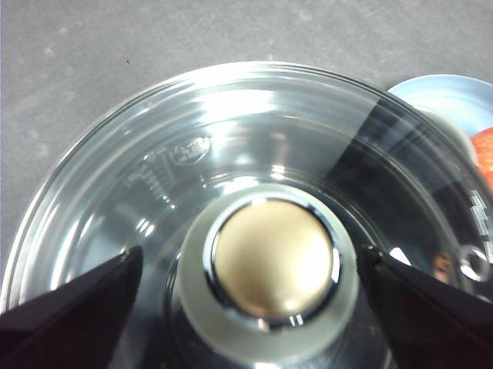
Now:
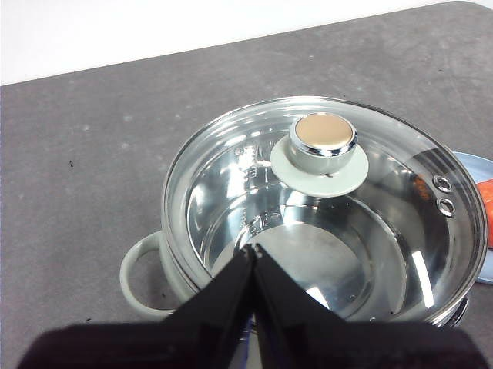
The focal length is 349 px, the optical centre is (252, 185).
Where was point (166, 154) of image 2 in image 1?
[46, 120]
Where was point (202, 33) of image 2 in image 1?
out of view
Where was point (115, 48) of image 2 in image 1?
out of view
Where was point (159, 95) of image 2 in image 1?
[20, 12]
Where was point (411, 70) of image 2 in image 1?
out of view
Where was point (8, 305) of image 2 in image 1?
out of view
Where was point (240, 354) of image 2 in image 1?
on the gripper
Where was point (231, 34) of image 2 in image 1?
out of view
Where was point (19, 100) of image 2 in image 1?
out of view
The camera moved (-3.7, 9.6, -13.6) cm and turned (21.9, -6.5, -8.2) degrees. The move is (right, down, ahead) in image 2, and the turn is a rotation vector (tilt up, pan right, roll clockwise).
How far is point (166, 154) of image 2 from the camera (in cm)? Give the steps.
Match in image 1: (46, 120)
Lens distortion: small
Without the rotation = (46, 120) rotated by (-21.9, 6.5, 8.2) degrees = (100, 230)
Shift in y = 230 - 154 = 76 px
Pixels from centre = 230 - 185 = 45 px
Depth = (focal length * move down - pixels from centre * move ahead) / shift = (349 * 9.6 - 45 * (-13.6)) / 76 = (3350.4 - (-612)) / 76 = 3962.4 / 76 = 52.1 cm
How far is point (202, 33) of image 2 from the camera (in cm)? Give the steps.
Match in image 1: out of view, so can't triangulate
Depth by eye ≈ 73.3 cm
